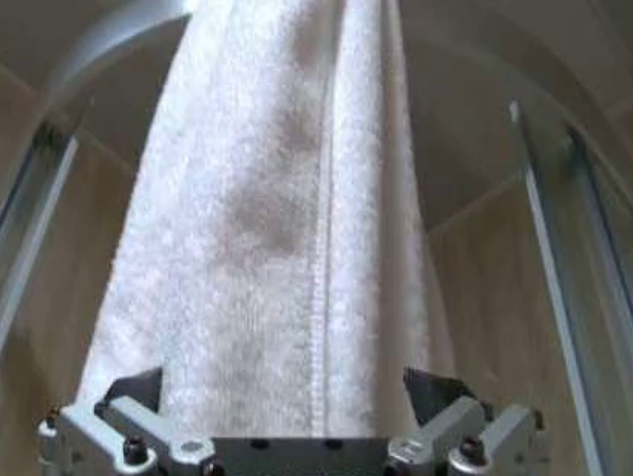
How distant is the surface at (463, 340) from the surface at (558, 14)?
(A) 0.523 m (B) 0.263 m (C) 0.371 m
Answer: A
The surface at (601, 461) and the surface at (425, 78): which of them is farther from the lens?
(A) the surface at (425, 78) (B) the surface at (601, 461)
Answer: A
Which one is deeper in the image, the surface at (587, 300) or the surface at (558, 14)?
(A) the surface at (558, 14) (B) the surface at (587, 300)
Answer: A
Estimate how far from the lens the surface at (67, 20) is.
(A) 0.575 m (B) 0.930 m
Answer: B
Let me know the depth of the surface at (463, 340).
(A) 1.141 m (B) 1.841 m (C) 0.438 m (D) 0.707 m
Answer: A
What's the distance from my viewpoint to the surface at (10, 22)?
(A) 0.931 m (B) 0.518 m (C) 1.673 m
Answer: A
